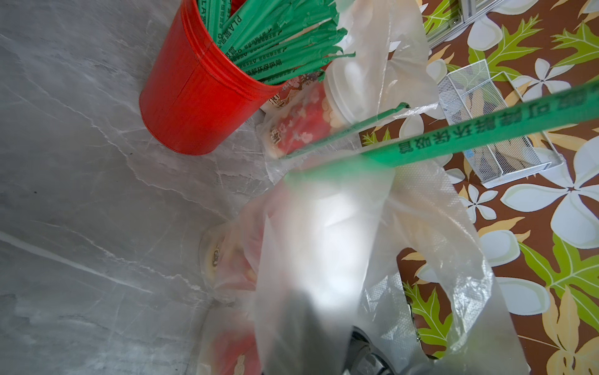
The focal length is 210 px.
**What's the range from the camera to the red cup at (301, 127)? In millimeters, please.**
325

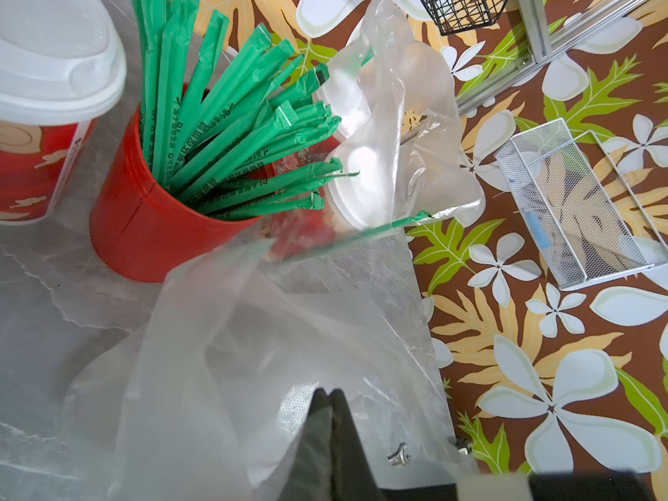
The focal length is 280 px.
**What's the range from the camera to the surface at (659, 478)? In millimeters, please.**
468

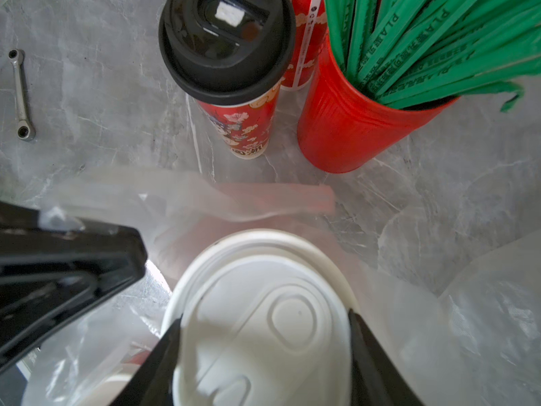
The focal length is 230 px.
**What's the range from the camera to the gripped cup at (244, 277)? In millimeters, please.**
85

